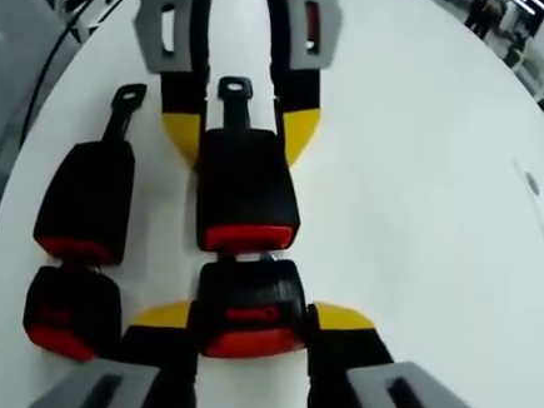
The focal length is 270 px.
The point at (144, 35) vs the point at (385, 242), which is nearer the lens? the point at (144, 35)
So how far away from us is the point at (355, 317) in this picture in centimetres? 9.4 centimetres
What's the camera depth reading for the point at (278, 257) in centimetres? 14.7 centimetres
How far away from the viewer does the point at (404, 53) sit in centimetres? 31.9 centimetres
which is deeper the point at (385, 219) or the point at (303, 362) the point at (385, 219)
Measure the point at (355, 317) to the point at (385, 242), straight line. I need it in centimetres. 8.3 centimetres
